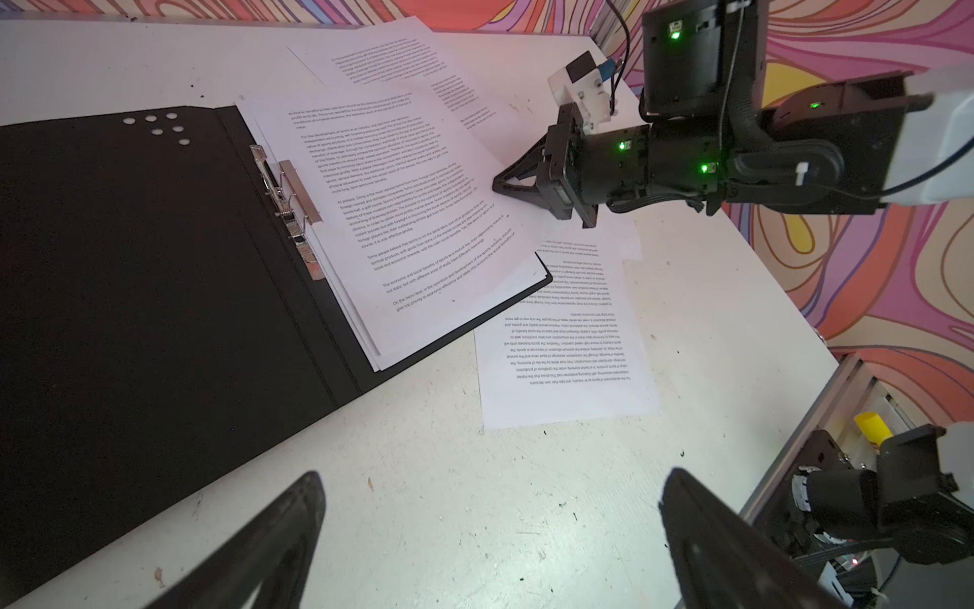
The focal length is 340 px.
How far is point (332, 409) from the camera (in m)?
0.26
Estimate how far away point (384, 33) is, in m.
0.48
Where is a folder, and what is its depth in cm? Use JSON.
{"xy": [180, 347], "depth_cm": 24.5}
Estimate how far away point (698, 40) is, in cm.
21.8
